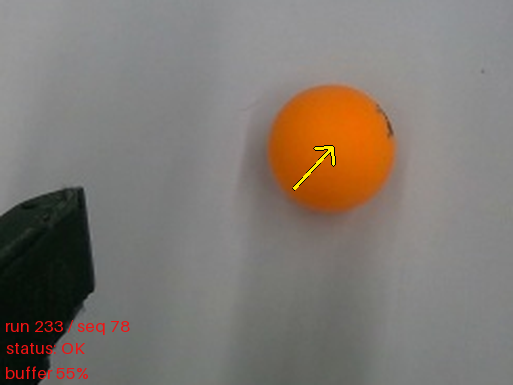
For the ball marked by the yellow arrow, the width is 1.5 in.
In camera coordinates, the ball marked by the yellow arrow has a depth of 5.2 in.
